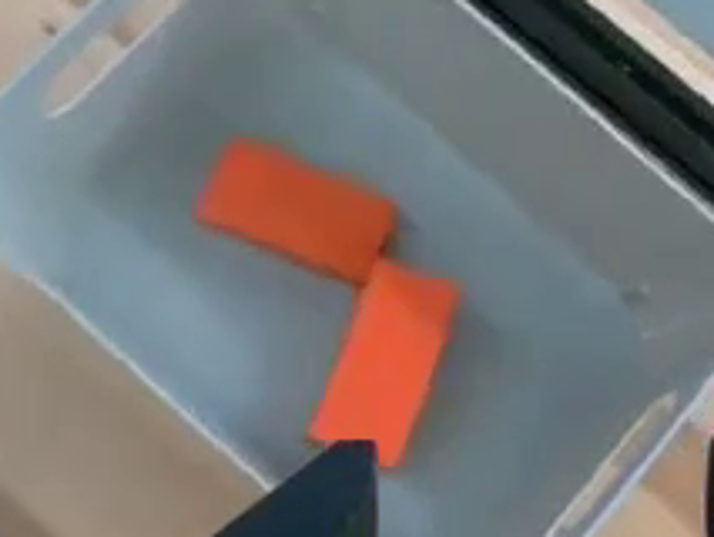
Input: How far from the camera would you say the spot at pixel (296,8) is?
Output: ~0.381 metres
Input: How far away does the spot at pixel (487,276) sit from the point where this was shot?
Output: ~0.372 metres
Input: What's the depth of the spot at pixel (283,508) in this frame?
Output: ~0.088 metres
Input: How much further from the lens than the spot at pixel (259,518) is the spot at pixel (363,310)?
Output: ~0.254 metres
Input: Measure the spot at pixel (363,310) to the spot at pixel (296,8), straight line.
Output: ~0.113 metres
